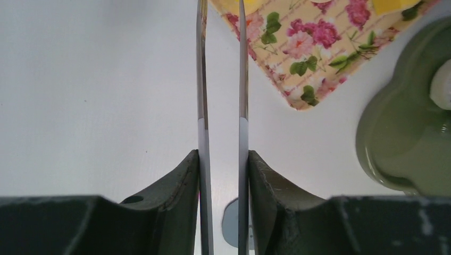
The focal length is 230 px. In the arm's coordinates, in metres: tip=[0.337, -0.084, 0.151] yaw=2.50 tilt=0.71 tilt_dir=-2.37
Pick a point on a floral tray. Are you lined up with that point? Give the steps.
Floral tray: at (314, 40)
Where the gripper would land if lowered vertically: (211, 122)
Error right in the picture ≈ 0.127 m
Error up in the picture ≈ 0.100 m
Picture right, in the arm's axes = (cos(yaw), sin(yaw)) = (cos(2.50), sin(2.50)) = (-0.801, 0.598)
Picture up, in the arm's axes = (-sin(yaw), cos(yaw)) = (-0.598, -0.801)
Move = error right × picture right + error up × picture up = 0.127 × (-0.801, 0.598) + 0.100 × (-0.598, -0.801) = (-0.162, -0.004) m
Target = tip + move = (0.337, -0.084) + (-0.162, -0.004) = (0.175, -0.088) m
Distance to move = √((-0.162)² + (-0.004)²) = 0.162 m
Lined up (within 0.02 m)? 0.162 ≥ 0.02, so no
